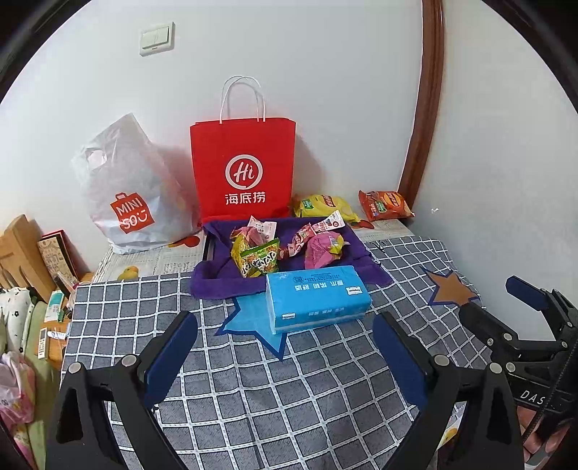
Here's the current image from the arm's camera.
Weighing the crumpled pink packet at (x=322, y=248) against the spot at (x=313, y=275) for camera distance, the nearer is the spot at (x=313, y=275).
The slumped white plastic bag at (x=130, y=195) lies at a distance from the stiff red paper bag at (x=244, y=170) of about 262mm.
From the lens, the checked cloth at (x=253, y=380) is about 266mm away.
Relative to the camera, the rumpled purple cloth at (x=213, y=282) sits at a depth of 362mm.
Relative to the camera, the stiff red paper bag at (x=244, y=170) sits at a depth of 472mm.
